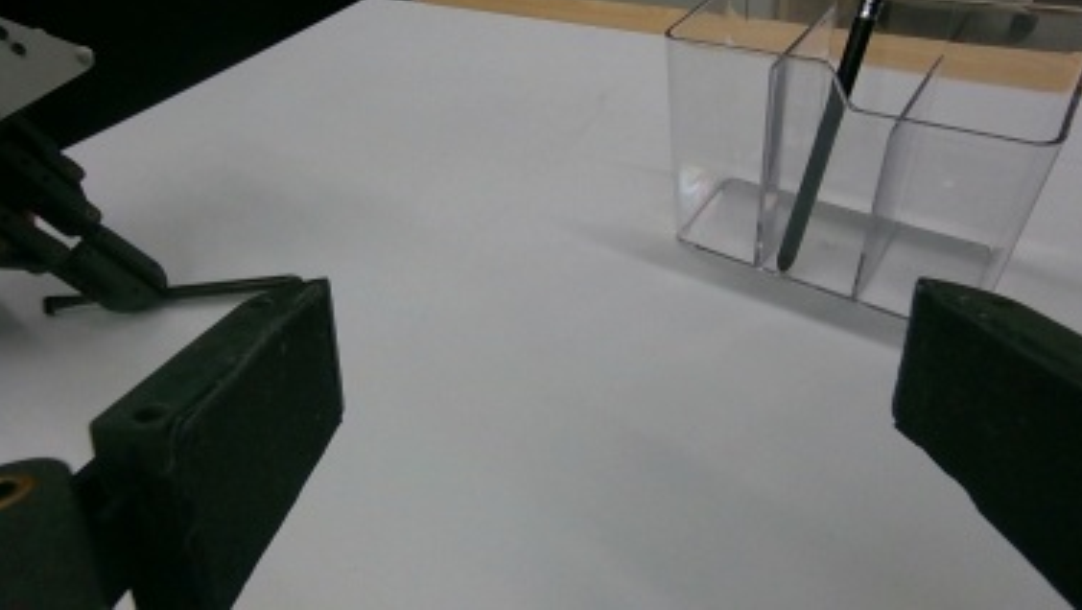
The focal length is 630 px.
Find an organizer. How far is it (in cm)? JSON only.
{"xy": [962, 105], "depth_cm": 23.4}
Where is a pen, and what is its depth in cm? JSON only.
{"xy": [867, 12], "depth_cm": 22.6}
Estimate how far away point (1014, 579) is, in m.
0.172
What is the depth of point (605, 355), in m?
0.253
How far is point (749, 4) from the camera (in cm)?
25.8
